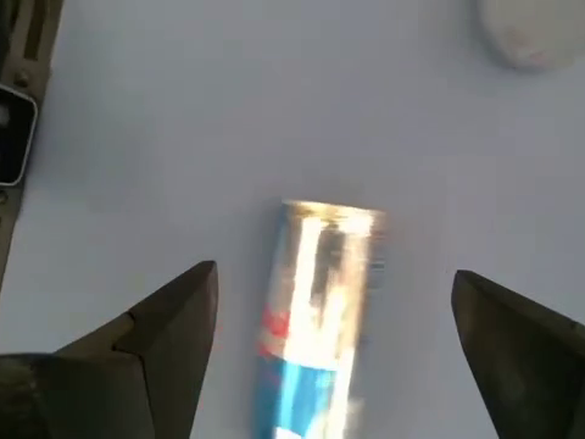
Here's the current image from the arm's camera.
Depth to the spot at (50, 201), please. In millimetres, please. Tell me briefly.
The spot at (50, 201) is at a depth of 192 millimetres.

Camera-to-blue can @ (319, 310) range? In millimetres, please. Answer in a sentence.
The distance between the lens and the blue can @ (319, 310) is 160 millimetres.

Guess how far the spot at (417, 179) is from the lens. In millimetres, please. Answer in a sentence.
From where the picture was taken, the spot at (417, 179) is about 211 millimetres away.

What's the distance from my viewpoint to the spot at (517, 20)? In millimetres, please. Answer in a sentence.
In camera coordinates, the spot at (517, 20) has a depth of 190 millimetres.

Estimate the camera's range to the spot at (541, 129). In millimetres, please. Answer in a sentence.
The spot at (541, 129) has a depth from the camera of 218 millimetres.

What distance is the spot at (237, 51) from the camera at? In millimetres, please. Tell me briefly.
The spot at (237, 51) is at a depth of 200 millimetres.

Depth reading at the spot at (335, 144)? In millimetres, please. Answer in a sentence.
The range from the camera to the spot at (335, 144) is 206 millimetres.

